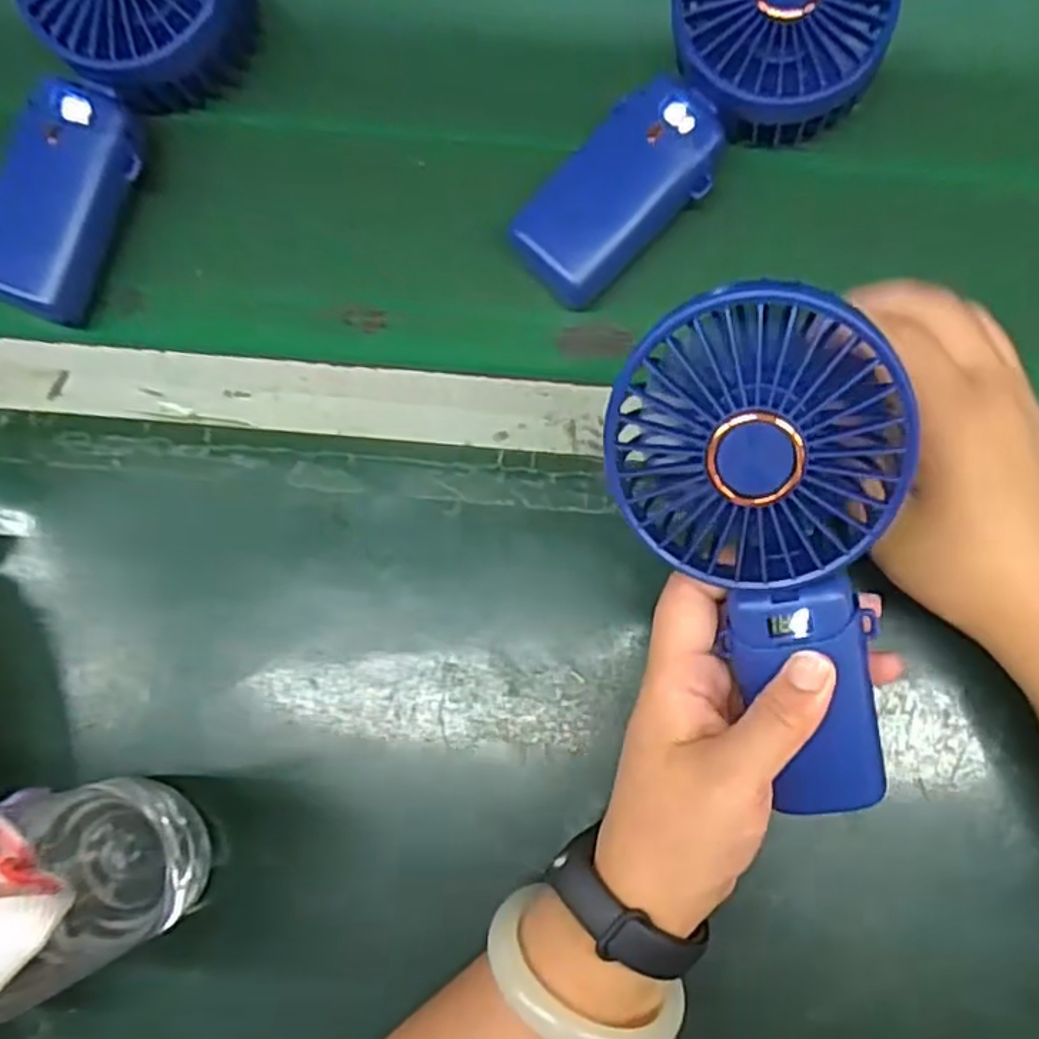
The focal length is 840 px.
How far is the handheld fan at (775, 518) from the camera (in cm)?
26.9
